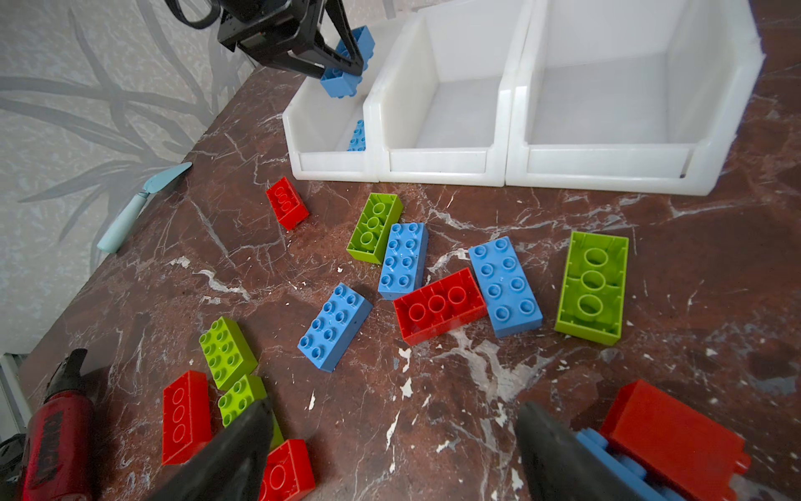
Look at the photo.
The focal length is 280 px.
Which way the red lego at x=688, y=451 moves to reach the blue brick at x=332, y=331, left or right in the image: left.
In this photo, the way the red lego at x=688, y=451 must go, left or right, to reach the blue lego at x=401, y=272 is left.
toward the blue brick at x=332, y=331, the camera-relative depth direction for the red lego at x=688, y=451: farther
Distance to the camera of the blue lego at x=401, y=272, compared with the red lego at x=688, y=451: farther.
